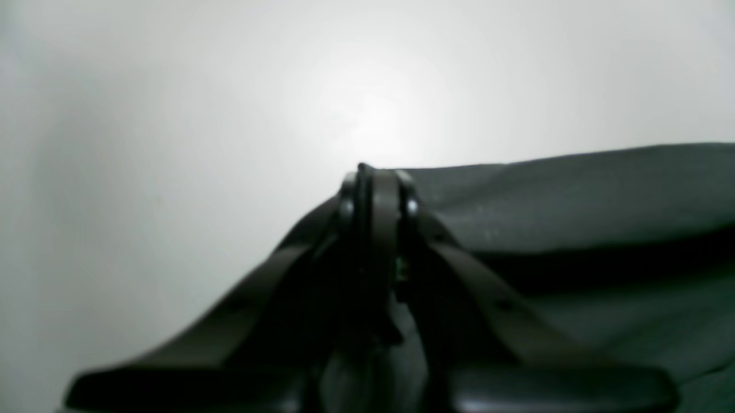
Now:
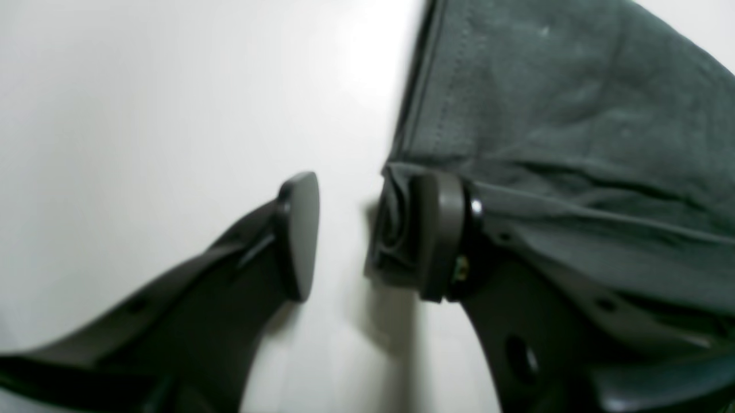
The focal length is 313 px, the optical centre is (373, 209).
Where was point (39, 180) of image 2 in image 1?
out of view
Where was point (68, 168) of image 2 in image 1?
out of view
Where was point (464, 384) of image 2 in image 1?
out of view
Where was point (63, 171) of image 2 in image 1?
out of view
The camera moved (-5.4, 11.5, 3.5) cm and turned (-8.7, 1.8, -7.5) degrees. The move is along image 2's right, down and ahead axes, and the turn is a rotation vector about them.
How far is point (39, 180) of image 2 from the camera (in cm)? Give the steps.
Match in image 1: out of view, so can't triangulate
Depth by eye ≈ 11.3 cm
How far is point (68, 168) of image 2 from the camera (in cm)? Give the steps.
Match in image 1: out of view, so can't triangulate
Depth by eye ≈ 11.4 cm
